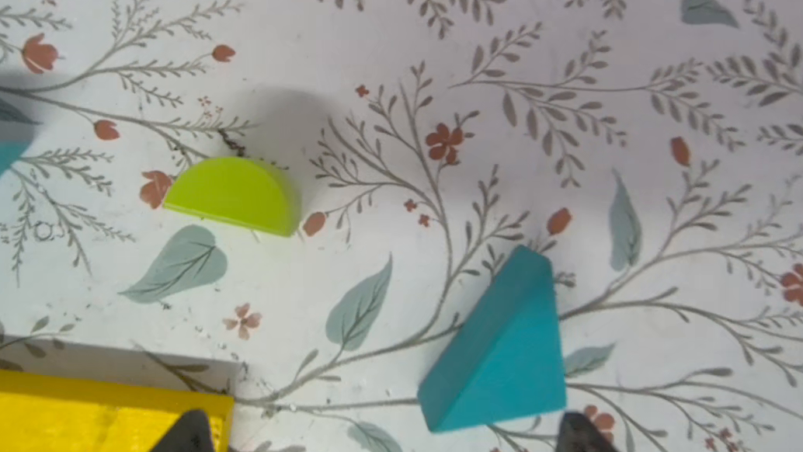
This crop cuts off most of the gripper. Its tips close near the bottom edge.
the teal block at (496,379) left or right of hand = right
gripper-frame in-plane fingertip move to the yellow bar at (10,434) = 112 millimetres to the left / 52 millimetres down
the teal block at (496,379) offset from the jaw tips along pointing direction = 45 millimetres
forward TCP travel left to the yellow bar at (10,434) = 39 millimetres
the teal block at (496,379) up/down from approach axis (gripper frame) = 35 millimetres down
